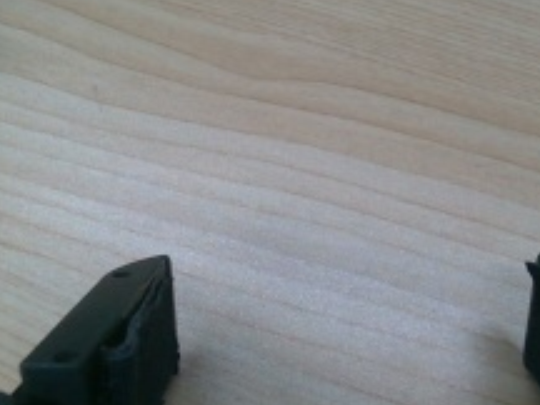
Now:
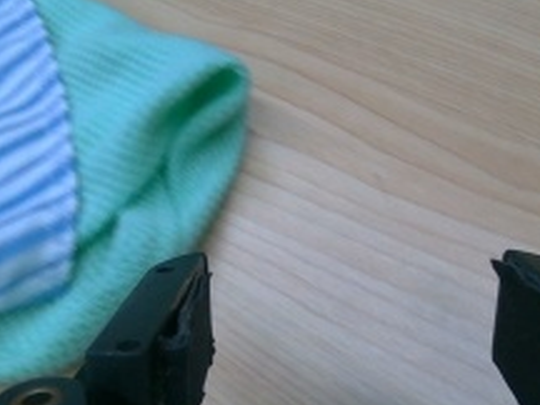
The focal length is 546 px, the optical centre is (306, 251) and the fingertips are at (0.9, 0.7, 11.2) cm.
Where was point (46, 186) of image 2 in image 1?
out of view
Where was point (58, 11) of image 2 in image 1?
out of view
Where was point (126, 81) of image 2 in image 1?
out of view
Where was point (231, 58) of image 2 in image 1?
out of view
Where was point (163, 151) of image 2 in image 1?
out of view
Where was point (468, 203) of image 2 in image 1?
[197, 102]
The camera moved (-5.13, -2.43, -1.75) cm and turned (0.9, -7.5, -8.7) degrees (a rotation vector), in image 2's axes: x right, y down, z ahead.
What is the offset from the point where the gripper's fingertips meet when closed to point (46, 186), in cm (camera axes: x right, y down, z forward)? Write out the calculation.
Match in image 1: out of view, so can't triangulate
Depth by eye ≈ 14.8 cm
Right of the camera = (x - centre x) * depth / focal length = (46 - 306) * 14.8 / 546 = -7.0 cm
Down from the camera = (y - centre y) * depth / focal length = (186 - 251) * 14.8 / 546 = -1.8 cm
From the fingertips = (right, down, depth) - fingertips = (-7.0, -1.8, 14.8) - (0.9, 0.7, 11.2) = (-7.9, -2.5, 3.6) cm
Would the fingertips close on that exact spot? no
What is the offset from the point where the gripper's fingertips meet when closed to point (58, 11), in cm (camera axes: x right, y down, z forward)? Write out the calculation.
Match in image 1: out of view, so can't triangulate
Depth by eye ≈ 18.6 cm
Right of the camera = (x - centre x) * depth / focal length = (58 - 306) * 18.6 / 546 = -8.4 cm
Down from the camera = (y - centre y) * depth / focal length = (11 - 251) * 18.6 / 546 = -8.2 cm
From the fingertips = (right, down, depth) - fingertips = (-8.4, -8.2, 18.6) - (0.9, 0.7, 11.2) = (-9.3, -8.9, 7.4) cm
Would the fingertips close on that exact spot? no
